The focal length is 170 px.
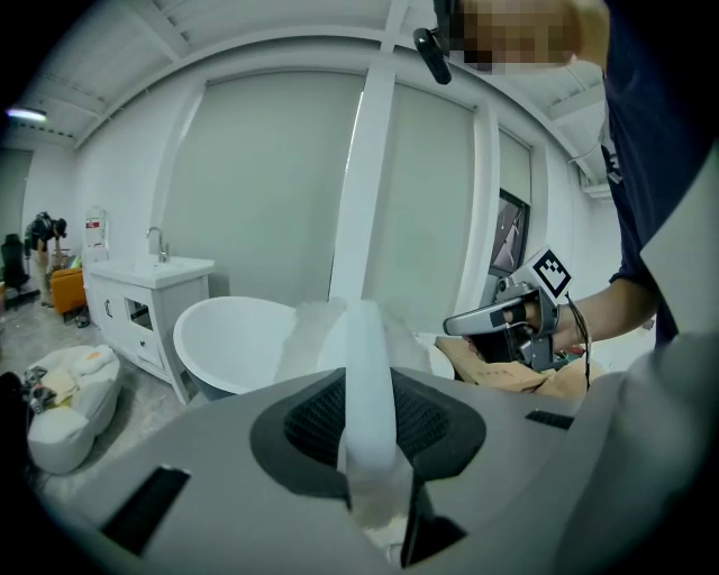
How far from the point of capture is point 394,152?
3.308 feet

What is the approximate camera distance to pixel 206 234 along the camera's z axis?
963mm

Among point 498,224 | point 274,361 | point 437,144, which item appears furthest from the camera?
point 498,224

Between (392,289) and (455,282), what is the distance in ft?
1.769

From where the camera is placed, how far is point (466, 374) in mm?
673

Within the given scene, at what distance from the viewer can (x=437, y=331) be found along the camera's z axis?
1355mm

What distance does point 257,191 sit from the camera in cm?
96.3

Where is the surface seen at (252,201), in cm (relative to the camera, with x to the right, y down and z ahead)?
(-74.4, -58.3, 97.2)

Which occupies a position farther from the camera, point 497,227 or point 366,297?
point 497,227

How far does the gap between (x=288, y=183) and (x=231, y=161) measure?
0.506m

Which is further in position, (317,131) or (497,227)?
(497,227)

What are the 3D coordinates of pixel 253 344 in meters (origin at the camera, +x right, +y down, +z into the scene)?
(-0.603, 0.323, 0.831)

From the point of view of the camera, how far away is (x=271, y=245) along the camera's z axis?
1053 millimetres

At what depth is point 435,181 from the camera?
1.082m

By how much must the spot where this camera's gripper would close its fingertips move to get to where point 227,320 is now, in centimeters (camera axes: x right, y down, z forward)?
(-70.0, 12.3, 62.8)

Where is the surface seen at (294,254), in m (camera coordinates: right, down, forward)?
(-0.445, -0.218, 1.086)

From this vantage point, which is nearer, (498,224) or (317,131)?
(317,131)

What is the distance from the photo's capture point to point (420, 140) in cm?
100.2

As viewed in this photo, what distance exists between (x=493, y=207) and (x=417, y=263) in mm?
719

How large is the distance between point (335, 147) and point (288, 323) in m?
1.208

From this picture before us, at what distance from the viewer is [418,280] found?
123.0 centimetres

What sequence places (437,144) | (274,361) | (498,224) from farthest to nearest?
(498,224) > (437,144) > (274,361)

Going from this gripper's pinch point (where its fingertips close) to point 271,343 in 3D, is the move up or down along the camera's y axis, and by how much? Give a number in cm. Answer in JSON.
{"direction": "down", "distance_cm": 27.7}

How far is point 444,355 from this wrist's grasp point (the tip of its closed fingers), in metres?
0.940

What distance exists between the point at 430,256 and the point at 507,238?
1.113m

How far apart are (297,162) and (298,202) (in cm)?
29.3

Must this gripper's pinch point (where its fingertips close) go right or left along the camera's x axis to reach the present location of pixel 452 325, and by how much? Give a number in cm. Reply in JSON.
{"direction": "right", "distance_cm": 11.4}
